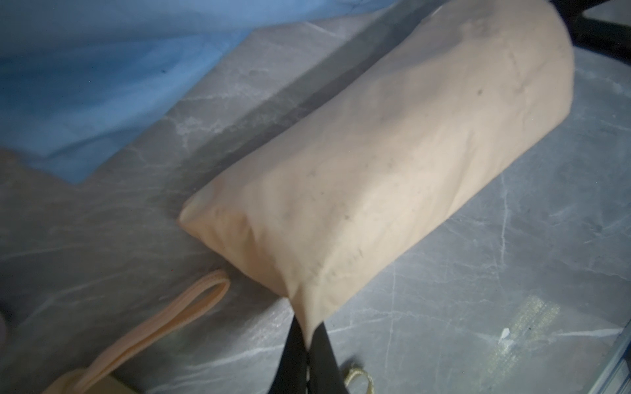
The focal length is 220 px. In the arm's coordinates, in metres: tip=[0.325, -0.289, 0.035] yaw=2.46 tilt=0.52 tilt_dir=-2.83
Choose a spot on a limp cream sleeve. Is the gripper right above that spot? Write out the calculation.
Limp cream sleeve: at (375, 170)
Going straight down, the gripper lands at: (297, 295)
Error right in the picture ≈ 0.020 m
Error up in the picture ≈ 0.058 m
Picture right, in the arm's axes = (cos(yaw), sin(yaw)) = (cos(2.46), sin(2.46)) = (-0.777, 0.630)
Picture up, in the arm's axes = (-sin(yaw), cos(yaw)) = (-0.630, -0.777)
Move = error right * picture right + error up * picture up = 0.020 * (-0.777, 0.630) + 0.058 * (-0.630, -0.777) = (-0.052, -0.032) m
Target = tip + move = (0.325, -0.289) + (-0.052, -0.032) = (0.273, -0.321) m
Length of the move = sqrt((-0.052)^2 + (-0.032)^2) = 0.061 m
Lined up (within 0.02 m)? 0.061 >= 0.02, so no
